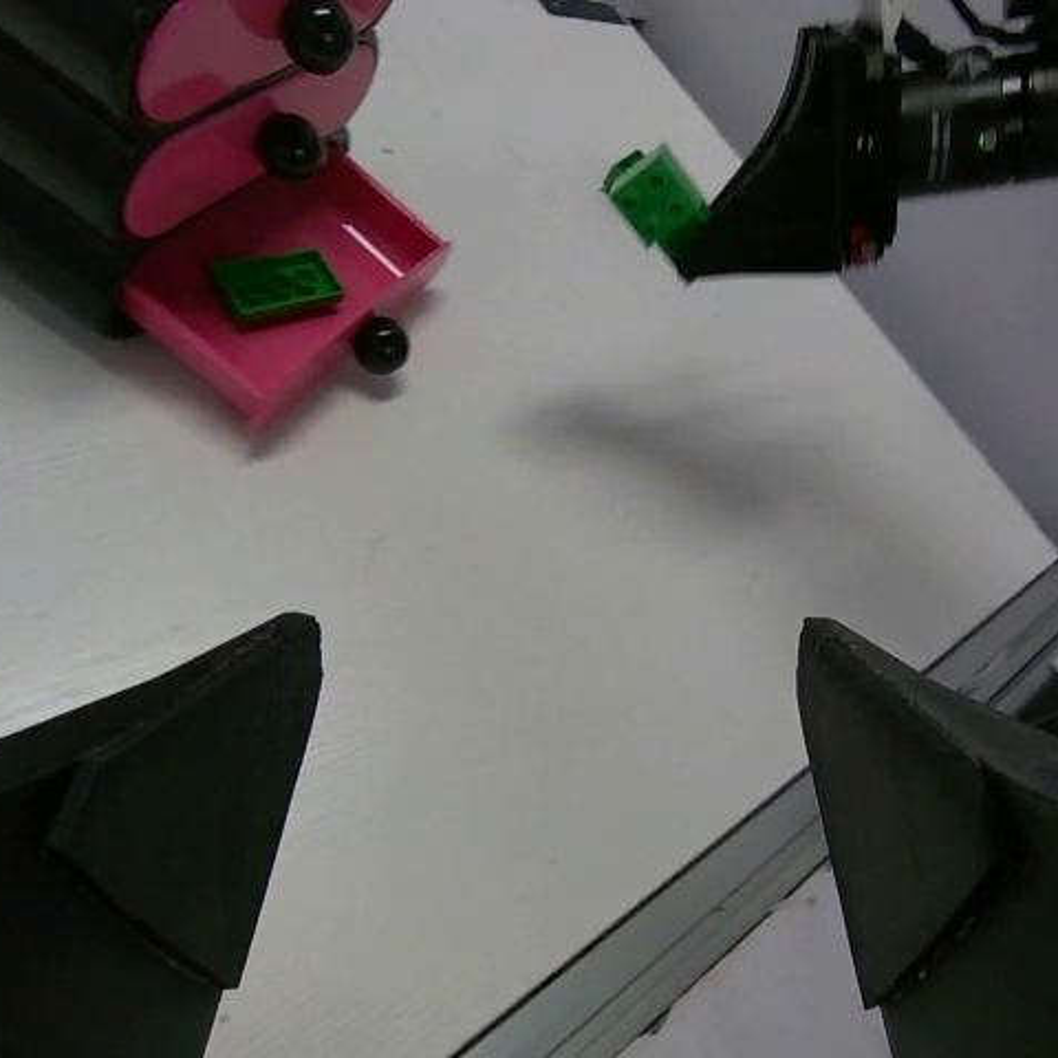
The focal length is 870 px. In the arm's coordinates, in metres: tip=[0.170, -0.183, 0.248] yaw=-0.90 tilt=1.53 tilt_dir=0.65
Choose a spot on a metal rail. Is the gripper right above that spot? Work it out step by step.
Metal rail: at (765, 847)
Where the gripper would land: (244, 920)
Offset right in the image ≈ 0.245 m
Offset up in the image ≈ 0.064 m
Image right, in the arm's axes = (cos(yaw), sin(yaw)) = (cos(-0.90), sin(-0.90)) = (0.622, -0.783)
Image up, in the arm's axes = (-sin(yaw), cos(yaw)) = (0.783, 0.622)
Move = offset right × image right + offset up × image up = 0.245 × (0.622, -0.783) + 0.064 × (0.783, 0.622) = (0.203, -0.152) m
New position = tip + move = (0.170, -0.183) + (0.203, -0.152) = (0.373, -0.335) m
Length of the move = √(0.203² + (-0.152)²) = 0.254 m
Lined up (within 0.02 m)? 0.254 ≥ 0.02, so no
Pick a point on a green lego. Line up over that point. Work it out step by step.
Green lego: at (653, 195)
Where the gripper would land: (244, 920)
Offset right in the image ≈ 0.082 m
Offset up in the image ≈ 0.304 m
Image right, in the arm's axes = (cos(yaw), sin(yaw)) = (cos(-0.90), sin(-0.90)) = (0.622, -0.783)
Image up, in the arm's axes = (-sin(yaw), cos(yaw)) = (0.783, 0.622)
Move = offset right × image right + offset up × image up = 0.082 × (0.622, -0.783) + 0.304 × (0.783, 0.622) = (0.289, 0.125) m
New position = tip + move = (0.170, -0.183) + (0.289, 0.125) = (0.459, -0.058) m
Length of the move = √(0.289² + 0.125²) = 0.315 m
Lined up already (within 0.02 m)? 0.315 ≥ 0.02, so no
